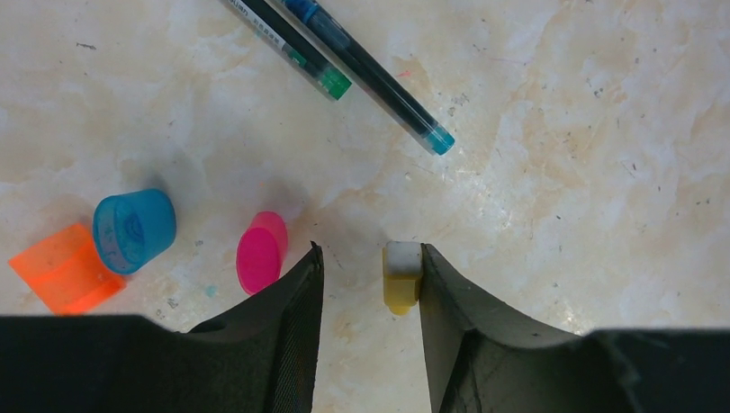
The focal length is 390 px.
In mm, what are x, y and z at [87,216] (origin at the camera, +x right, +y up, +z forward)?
(-110, -4, 156)

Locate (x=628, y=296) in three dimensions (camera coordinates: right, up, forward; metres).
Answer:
(0.135, -0.046, 0.195)

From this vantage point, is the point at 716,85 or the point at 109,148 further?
the point at 716,85

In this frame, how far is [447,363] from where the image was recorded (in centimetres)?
8.1

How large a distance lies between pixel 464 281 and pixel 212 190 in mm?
108

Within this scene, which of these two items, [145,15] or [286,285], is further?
[145,15]

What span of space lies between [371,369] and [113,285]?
0.11 meters

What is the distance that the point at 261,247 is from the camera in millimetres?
136

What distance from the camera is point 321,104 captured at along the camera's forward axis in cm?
16.1

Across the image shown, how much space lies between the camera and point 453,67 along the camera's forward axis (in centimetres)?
16.6

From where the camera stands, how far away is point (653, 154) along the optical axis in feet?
0.61

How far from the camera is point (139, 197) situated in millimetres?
140

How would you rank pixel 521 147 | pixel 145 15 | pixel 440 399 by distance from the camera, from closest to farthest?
1. pixel 440 399
2. pixel 145 15
3. pixel 521 147

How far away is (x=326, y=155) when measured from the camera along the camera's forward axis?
164mm

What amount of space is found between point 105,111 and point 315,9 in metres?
0.09

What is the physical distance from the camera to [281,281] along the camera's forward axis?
0.11m

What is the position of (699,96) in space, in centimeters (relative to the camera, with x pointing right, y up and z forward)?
(16.3, 5.3, 18.3)

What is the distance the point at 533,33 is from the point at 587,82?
3.5 centimetres

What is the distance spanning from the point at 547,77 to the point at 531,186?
0.05 meters

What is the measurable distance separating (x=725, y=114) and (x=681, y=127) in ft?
0.08

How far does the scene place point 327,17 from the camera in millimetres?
148

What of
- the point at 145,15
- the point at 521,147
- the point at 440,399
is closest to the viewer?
the point at 440,399

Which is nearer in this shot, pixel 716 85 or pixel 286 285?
pixel 286 285
